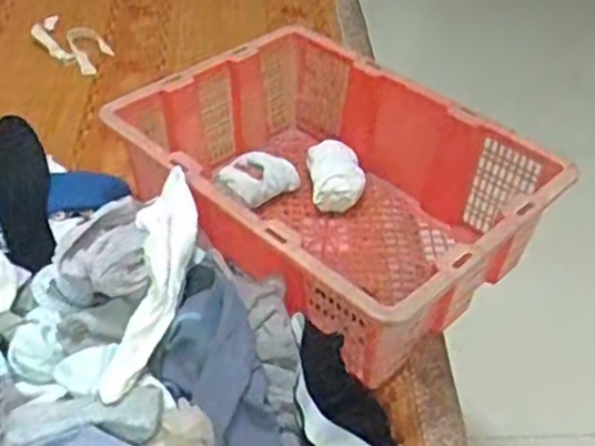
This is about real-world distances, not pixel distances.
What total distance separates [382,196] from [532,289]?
0.27 meters

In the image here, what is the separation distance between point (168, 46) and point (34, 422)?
78.1 centimetres

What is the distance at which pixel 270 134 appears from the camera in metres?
1.11

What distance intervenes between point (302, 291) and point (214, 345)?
6.24 inches

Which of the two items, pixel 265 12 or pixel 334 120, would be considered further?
pixel 265 12

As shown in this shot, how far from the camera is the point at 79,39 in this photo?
123.4 centimetres

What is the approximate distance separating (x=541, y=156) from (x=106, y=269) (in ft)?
1.59

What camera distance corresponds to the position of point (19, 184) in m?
0.90

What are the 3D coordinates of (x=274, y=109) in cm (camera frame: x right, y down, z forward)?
(-3.3, -16.7, 108.9)

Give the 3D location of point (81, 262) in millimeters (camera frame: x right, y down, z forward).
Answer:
(-211, 39, 727)

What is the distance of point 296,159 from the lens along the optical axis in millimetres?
1105

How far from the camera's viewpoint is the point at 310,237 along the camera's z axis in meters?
0.94

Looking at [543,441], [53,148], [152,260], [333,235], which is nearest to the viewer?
[152,260]

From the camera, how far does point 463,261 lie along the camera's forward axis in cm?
71.4

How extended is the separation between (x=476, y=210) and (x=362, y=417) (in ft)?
1.15

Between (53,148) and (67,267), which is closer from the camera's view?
(67,267)

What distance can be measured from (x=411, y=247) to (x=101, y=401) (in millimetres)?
454

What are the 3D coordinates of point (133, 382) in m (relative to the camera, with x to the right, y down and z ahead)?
(-0.143, 0.139, 0.650)

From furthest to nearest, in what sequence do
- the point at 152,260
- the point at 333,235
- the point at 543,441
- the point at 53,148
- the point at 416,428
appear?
the point at 543,441
the point at 53,148
the point at 333,235
the point at 416,428
the point at 152,260

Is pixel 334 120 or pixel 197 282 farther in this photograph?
pixel 334 120

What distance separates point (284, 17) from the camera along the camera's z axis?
1.33 metres

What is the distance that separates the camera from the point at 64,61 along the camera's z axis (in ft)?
4.00

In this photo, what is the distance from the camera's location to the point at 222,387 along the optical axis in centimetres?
63.4
